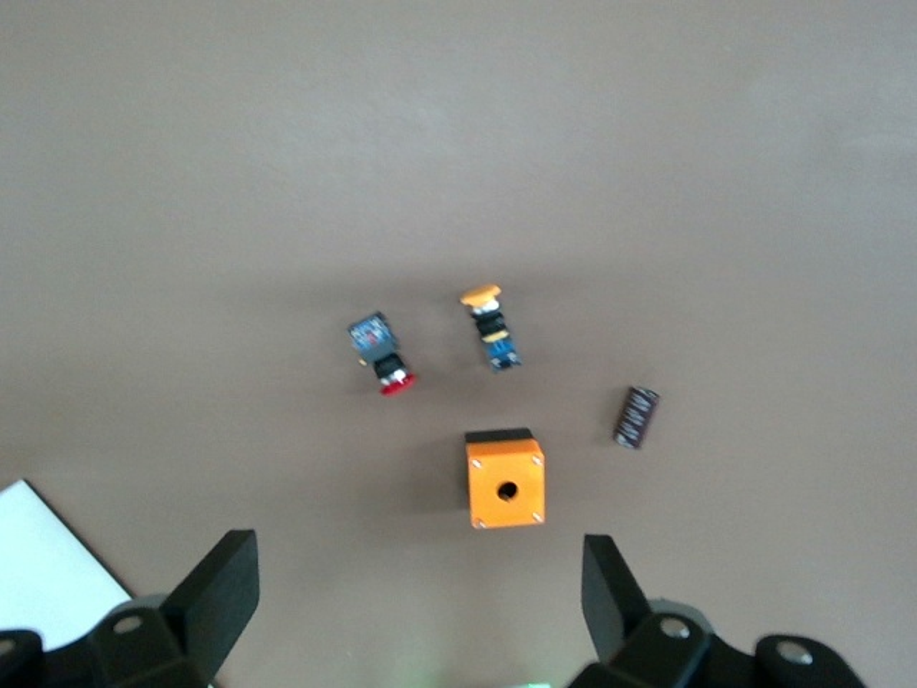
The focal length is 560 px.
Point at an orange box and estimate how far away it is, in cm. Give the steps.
Location: (505, 457)
Opposite edges: (504, 431), (510, 526)
Apparent size = √((510 − 504)² + (526 − 431)²) = 95 px
Physical size ≈ 9.6 cm
Distance = focal length × physical size / apparent size = 560 × 9.6 / 95 = 56.6 cm
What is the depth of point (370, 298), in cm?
54.7
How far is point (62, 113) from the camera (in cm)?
48.3
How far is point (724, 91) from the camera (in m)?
0.519
